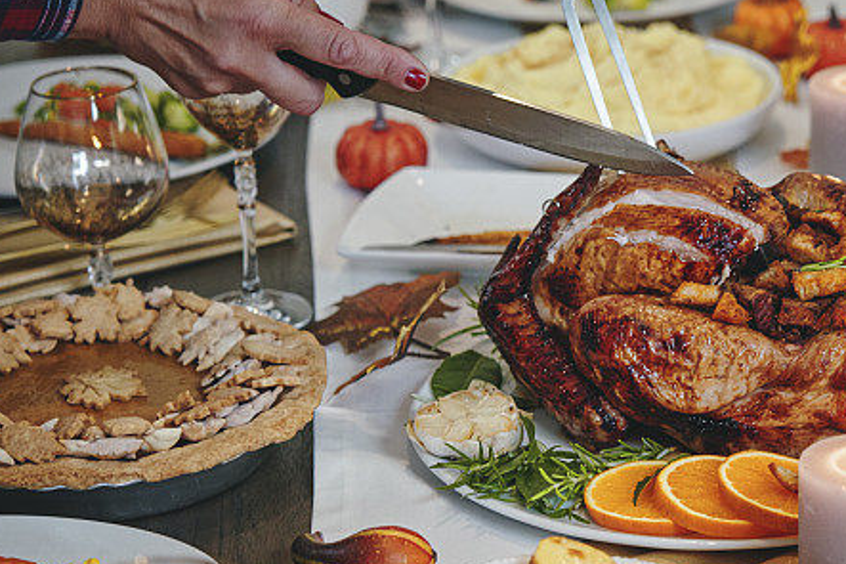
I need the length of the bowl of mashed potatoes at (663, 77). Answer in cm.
26.1 cm, roughly.

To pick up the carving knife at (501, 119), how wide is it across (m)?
About 0.024 m across.

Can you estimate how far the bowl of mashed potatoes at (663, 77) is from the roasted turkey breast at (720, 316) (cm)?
That's roughly 51.7 cm.

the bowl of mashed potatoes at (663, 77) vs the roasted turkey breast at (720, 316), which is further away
The bowl of mashed potatoes is the farther one.

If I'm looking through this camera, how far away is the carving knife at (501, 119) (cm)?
The camera is 140.0 cm from the carving knife at (501, 119).

